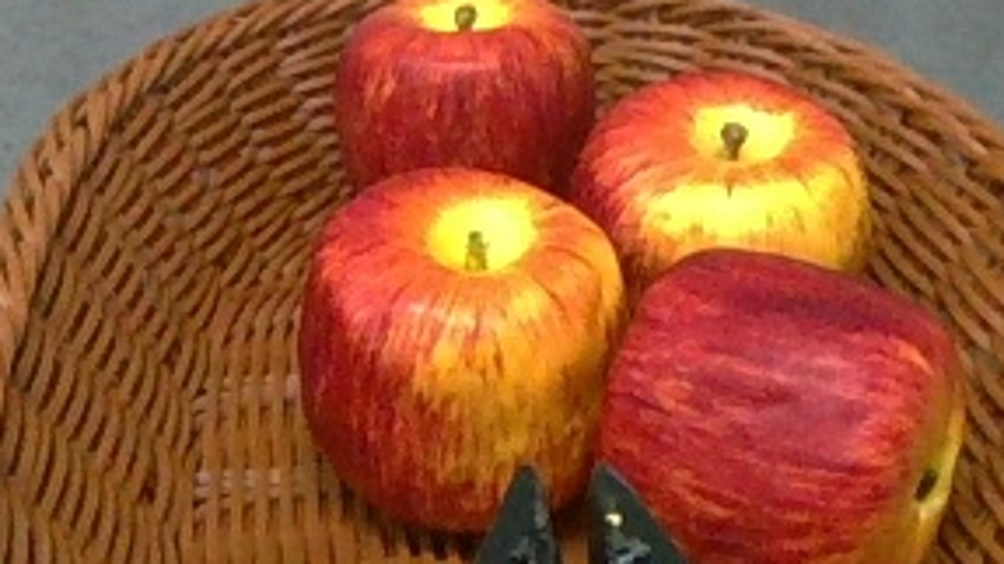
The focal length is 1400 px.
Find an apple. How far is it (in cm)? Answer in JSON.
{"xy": [460, 296], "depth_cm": 26.5}
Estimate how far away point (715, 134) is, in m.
0.33
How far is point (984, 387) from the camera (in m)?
0.31
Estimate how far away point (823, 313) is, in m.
0.25
